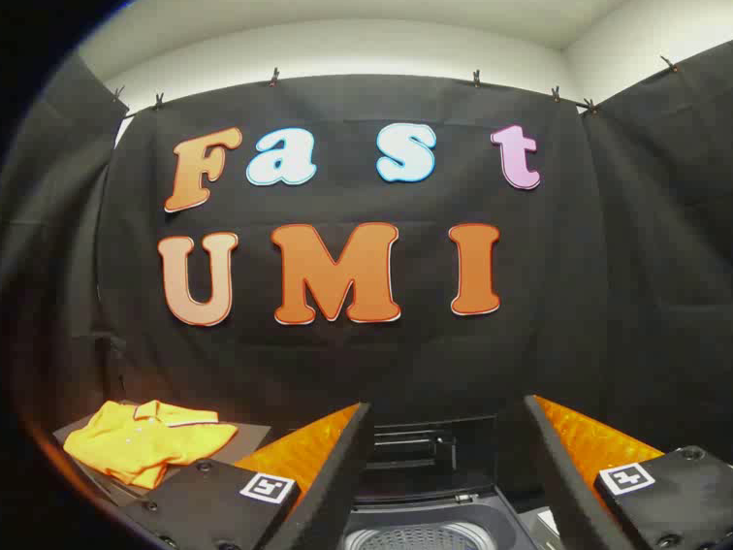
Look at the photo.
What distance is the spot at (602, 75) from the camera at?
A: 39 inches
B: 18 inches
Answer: A: 39 inches
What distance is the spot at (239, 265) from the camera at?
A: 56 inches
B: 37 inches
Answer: B: 37 inches
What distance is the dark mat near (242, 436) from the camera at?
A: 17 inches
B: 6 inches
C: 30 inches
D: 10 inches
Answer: A: 17 inches
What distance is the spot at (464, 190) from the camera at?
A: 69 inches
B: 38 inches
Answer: B: 38 inches
